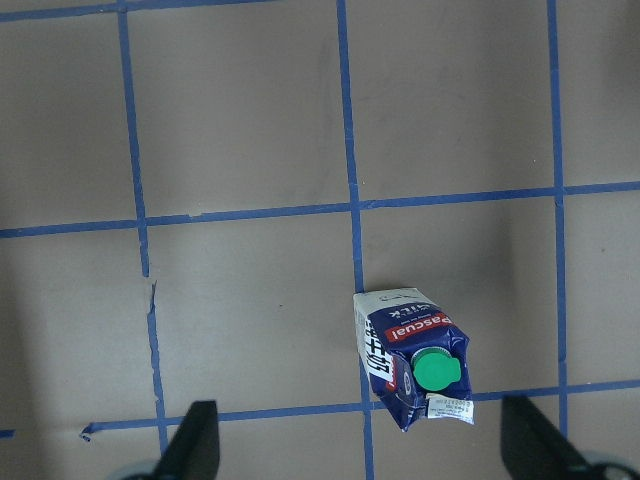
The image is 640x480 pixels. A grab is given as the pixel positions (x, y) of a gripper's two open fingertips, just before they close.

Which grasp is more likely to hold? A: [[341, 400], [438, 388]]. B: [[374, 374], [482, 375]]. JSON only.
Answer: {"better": "B", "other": "finger_hits_object"}

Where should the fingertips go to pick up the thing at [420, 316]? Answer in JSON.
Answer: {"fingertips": [[378, 407], [477, 359]]}

